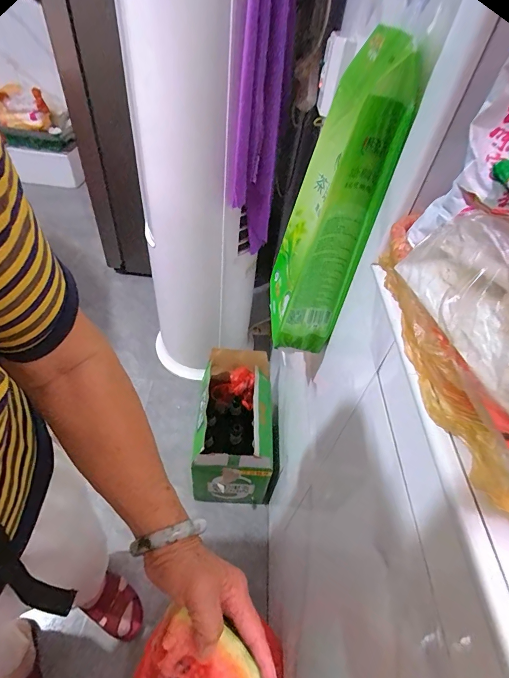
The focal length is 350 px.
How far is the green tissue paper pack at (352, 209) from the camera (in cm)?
46.9
